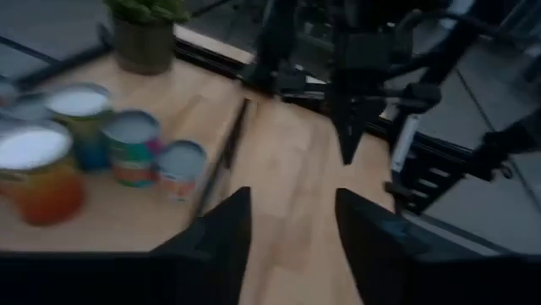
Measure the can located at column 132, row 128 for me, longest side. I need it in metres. 0.100 metres.
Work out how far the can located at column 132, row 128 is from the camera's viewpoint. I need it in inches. 13.0 inches.
